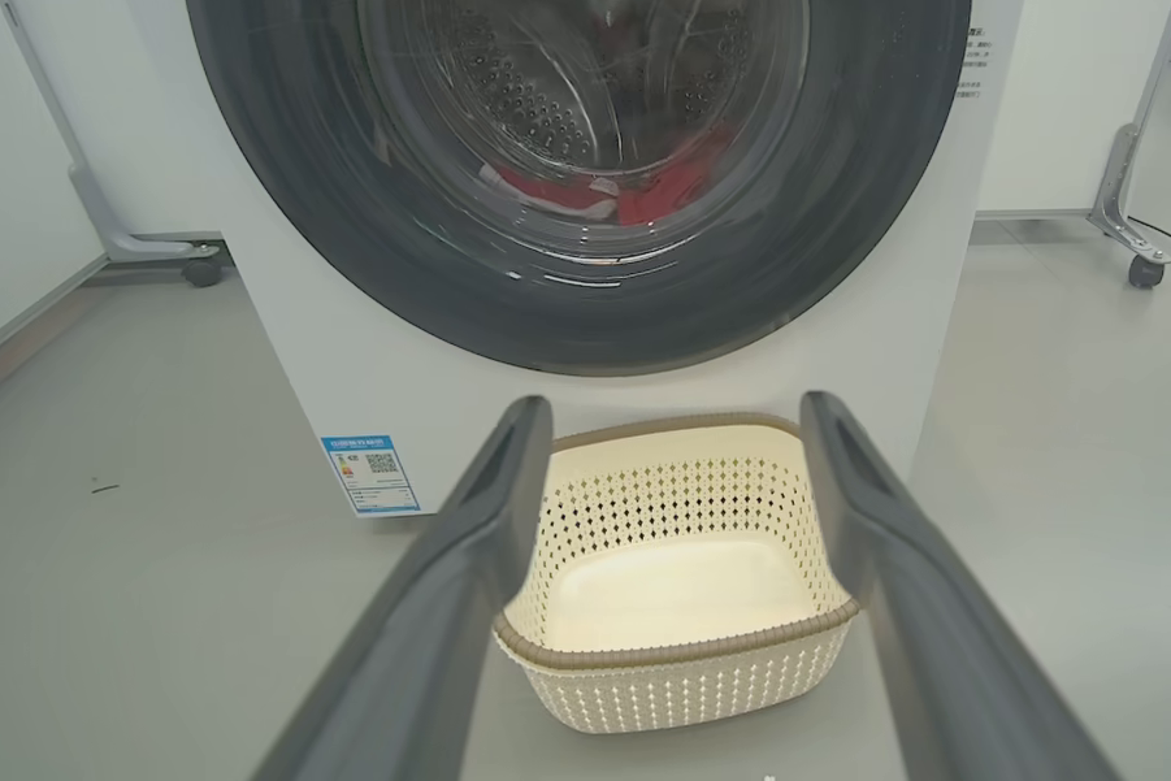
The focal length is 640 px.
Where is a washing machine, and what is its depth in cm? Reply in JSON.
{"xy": [580, 81], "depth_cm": 46.4}
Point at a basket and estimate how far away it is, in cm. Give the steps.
Position in the image: (672, 627)
Opposite edges: (640, 425), (695, 723)
Apparent size = sqrt((695 - 640)^2 + (723 - 425)^2) = 303 px
Physical size: about 22.5 cm
Depth = focal length * physical size / apparent size = 640 * 22.5 / 303 = 47.5 cm
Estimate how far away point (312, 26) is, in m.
0.376
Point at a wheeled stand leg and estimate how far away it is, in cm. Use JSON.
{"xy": [1106, 217], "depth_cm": 106.7}
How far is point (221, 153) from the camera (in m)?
0.413
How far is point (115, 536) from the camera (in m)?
0.602
